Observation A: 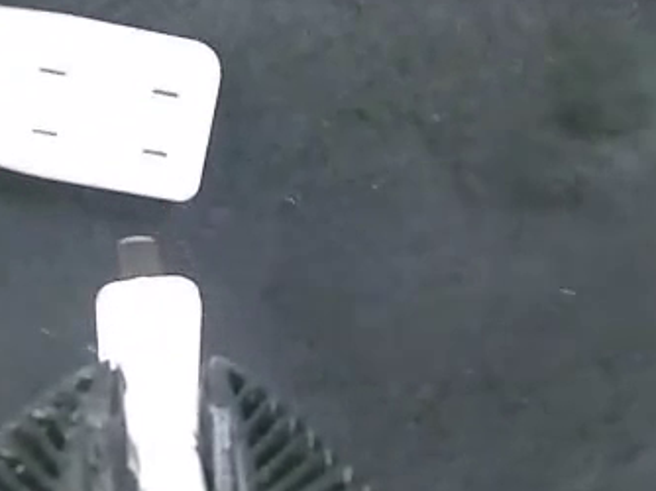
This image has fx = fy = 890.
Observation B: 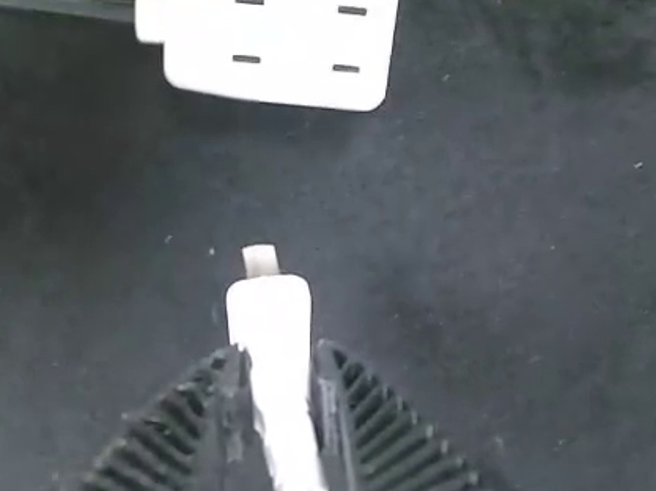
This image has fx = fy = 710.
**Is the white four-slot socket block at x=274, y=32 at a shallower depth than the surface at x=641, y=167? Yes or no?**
Yes

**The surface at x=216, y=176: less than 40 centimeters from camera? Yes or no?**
Yes

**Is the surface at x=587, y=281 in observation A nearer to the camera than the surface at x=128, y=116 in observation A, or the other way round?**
The surface at x=128, y=116 in observation A

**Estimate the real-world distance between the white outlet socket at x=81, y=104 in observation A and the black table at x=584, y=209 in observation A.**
11.8 centimeters

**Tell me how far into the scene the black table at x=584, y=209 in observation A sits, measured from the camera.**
21.7 centimeters

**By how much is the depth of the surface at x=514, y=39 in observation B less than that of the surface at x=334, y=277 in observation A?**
3.2 centimeters

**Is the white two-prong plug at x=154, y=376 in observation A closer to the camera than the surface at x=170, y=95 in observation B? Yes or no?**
Yes

